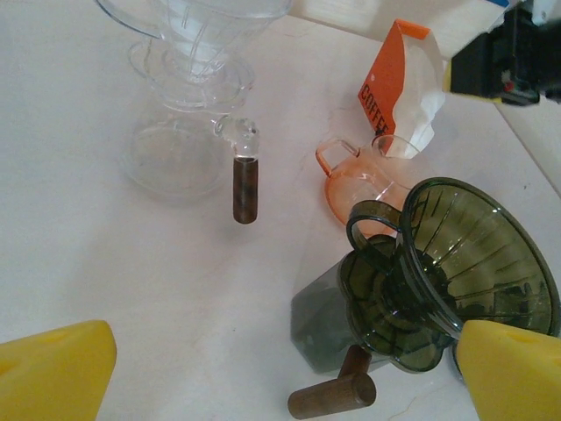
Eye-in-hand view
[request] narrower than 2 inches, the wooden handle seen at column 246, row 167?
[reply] Yes
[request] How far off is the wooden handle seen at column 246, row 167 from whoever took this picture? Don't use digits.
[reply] Eleven inches
